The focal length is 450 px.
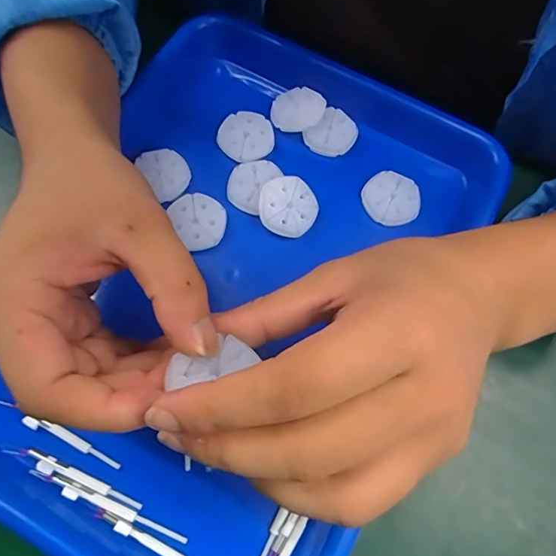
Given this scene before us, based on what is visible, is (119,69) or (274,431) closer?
(274,431)

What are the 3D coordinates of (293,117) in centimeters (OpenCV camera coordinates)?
(1.0, -11.1, 31.1)

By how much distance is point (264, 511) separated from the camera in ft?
0.773

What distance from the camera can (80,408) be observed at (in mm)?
157

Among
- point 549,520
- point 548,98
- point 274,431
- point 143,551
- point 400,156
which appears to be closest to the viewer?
point 274,431

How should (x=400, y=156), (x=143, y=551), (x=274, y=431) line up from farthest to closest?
(x=400, y=156)
(x=143, y=551)
(x=274, y=431)

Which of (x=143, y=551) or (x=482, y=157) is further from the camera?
(x=482, y=157)

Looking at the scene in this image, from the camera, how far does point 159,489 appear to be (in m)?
0.237

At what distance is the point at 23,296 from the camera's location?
16.1 centimetres

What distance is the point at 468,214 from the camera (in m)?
0.295

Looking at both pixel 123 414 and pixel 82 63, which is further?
pixel 82 63

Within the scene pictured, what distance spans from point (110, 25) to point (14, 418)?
23.1 cm

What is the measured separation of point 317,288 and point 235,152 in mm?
153

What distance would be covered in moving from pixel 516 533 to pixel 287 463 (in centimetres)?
18.0

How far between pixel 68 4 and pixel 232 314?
191 millimetres

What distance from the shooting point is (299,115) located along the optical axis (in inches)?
12.23

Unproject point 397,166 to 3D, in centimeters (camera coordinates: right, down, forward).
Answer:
(8.6, -8.0, 32.3)

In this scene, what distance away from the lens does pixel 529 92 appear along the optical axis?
10.73 inches

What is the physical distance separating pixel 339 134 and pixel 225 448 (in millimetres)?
235

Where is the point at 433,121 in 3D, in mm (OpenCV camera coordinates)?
(110, -110, 318)

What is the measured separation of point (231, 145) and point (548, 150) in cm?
22.1

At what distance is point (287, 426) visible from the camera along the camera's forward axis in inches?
5.67

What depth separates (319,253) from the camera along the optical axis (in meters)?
0.307
